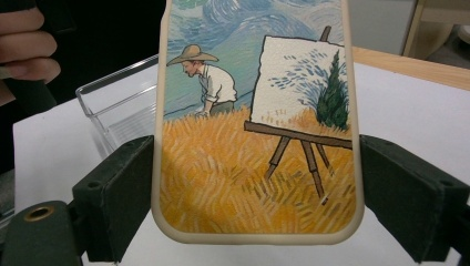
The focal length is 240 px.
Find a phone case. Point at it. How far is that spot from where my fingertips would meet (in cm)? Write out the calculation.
Where the fingertips would meet: at (253, 146), depth ≈ 11.2 cm
Phone case: at (256, 160), depth ≈ 8.3 cm
Forward = object depth - fingertip depth = 8.3 - 11.2 = -2.9 cm
Right of the fingertips ≈ -0.1 cm
Down from the fingertips ≈ 0.3 cm
Straight-line distance = √(forward² + right² + down²) = √((-2.9)² + (-0.1)² + 0.3²) = 2.9 cm
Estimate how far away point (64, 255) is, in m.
0.046
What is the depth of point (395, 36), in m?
1.260
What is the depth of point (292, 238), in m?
0.080
